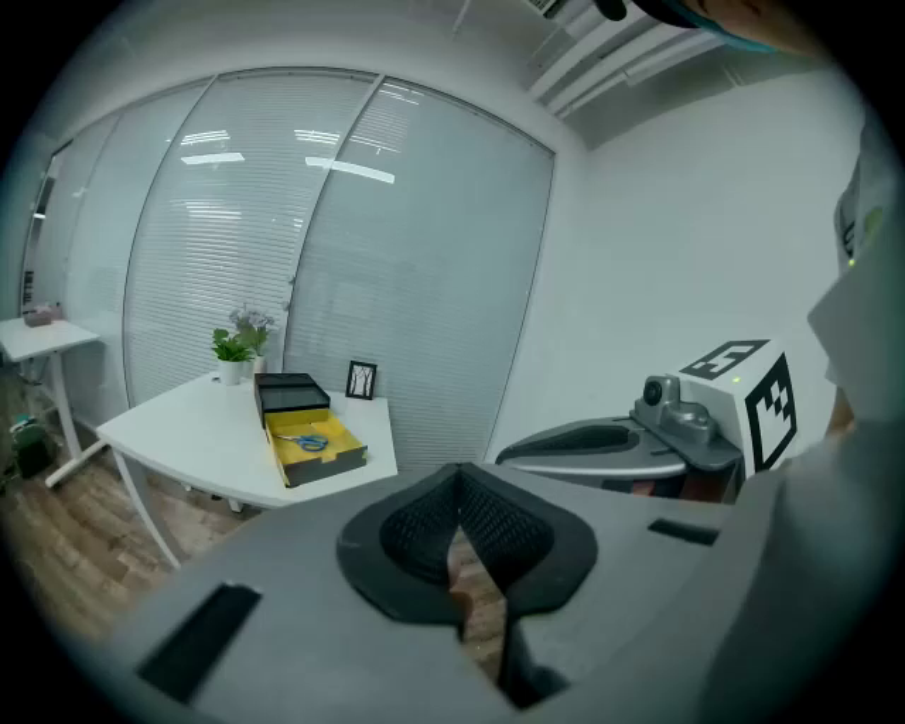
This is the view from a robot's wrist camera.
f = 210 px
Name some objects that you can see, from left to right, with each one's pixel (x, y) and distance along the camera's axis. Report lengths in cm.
1. black and yellow box: [287, 403]; 51.4 cm
2. blue scissors: [316, 443]; 47.1 cm
3. black picture frame: [357, 368]; 84.5 cm

